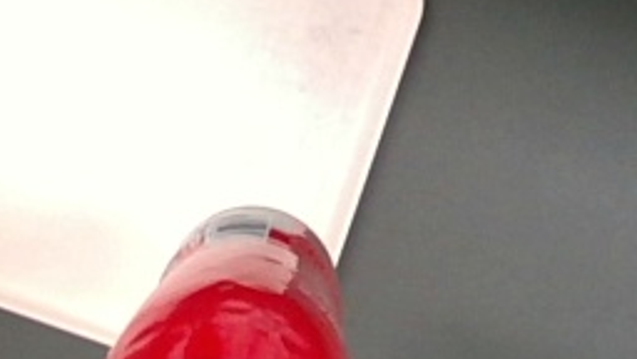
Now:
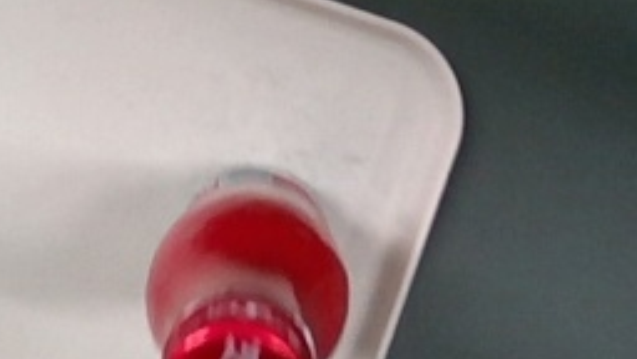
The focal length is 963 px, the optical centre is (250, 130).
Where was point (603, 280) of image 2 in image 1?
[517, 109]
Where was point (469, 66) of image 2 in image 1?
out of view
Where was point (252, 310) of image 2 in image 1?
moved
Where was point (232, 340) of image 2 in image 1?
moved
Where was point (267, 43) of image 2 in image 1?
out of view
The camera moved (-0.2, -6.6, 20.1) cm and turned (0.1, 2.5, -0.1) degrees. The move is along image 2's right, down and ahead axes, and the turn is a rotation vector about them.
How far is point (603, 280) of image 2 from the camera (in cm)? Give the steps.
Match in image 1: (517, 109)
Lens distortion: small
Without the rotation = (517, 109) rotated by (-0.1, -2.5, 0.1) degrees = (472, 111)
Shift in y = 111 - 280 = -169 px
Pixels from centre = 111 - 130 = -19 px
Depth = (focal length * move down - pixels from centre * move ahead) / shift = (963 * (-6.6) - (-19) * 20.1) / (-169) = (-6355.8 - (-381.9)) / (-169) = -5973.9 / (-169) = 35.3 cm
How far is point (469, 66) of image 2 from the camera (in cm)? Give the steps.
Match in image 1: out of view, so can't triangulate
Depth ~ 35.1 cm
